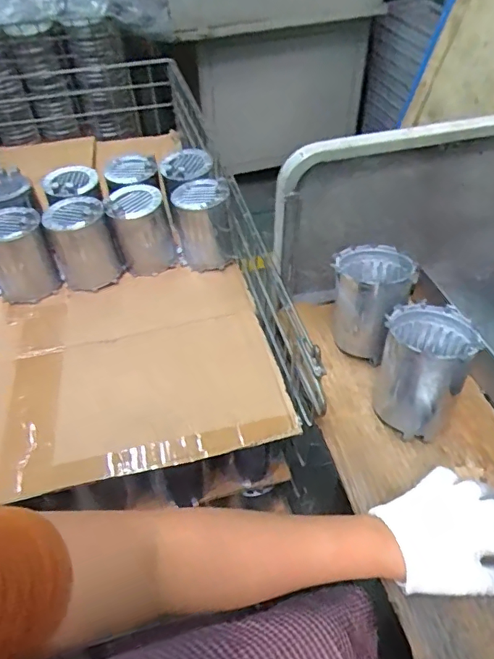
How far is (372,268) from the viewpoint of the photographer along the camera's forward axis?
0.637 meters

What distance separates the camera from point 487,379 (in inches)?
23.89

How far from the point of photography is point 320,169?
0.570 metres

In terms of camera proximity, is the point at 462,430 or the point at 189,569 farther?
the point at 462,430

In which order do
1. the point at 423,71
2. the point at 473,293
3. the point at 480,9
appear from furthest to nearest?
the point at 423,71, the point at 480,9, the point at 473,293

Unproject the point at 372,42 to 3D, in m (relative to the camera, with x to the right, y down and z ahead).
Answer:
(0.479, -1.092, 1.849)

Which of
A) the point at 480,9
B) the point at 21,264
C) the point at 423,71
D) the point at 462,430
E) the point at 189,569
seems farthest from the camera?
the point at 423,71

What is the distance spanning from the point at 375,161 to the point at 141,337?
0.387 metres

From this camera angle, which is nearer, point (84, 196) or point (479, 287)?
point (479, 287)

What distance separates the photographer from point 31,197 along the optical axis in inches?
29.85

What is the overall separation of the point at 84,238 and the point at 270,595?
1.729 ft

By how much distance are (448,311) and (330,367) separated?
157 millimetres

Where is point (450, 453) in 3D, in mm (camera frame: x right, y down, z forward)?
(226, 138, 540)

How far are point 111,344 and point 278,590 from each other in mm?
399

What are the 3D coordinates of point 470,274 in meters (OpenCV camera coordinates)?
(0.300, -0.073, 0.653)

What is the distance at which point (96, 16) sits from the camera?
4.689 ft

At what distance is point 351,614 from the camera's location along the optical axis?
659 mm

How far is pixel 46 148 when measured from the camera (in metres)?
1.255

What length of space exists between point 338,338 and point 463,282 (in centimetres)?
18.3

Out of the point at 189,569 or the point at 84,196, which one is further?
the point at 84,196

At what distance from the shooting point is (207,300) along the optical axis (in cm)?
72.6

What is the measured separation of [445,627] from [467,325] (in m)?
0.291

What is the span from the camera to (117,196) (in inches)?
29.77
